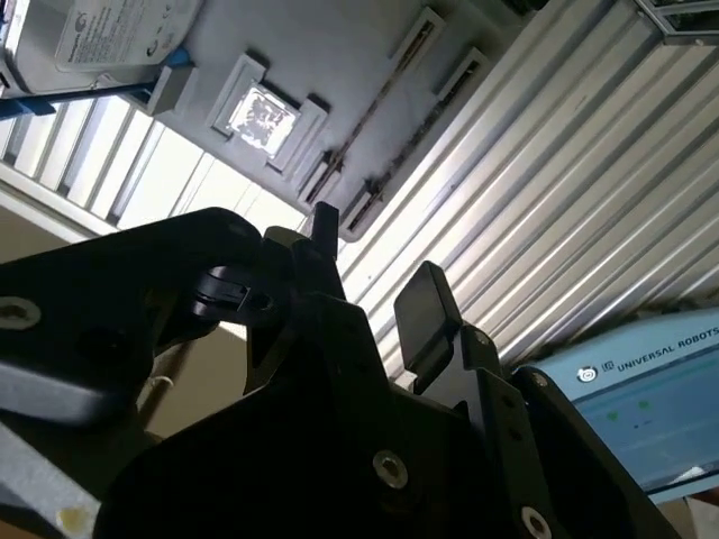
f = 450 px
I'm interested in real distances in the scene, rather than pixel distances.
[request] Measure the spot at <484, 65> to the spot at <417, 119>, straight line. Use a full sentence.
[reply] The direct distance between the spot at <484, 65> and the spot at <417, 119> works out to 2.1in.
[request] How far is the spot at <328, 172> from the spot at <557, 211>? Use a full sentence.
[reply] A string stretched from the spot at <328, 172> to the spot at <557, 211> would measure 7.0in.
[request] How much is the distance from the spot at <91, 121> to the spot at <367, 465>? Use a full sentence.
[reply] The spot at <91, 121> and the spot at <367, 465> are 13.5in apart.
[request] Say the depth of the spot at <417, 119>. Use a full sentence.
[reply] The distance from the camera to the spot at <417, 119> is 11.8in.
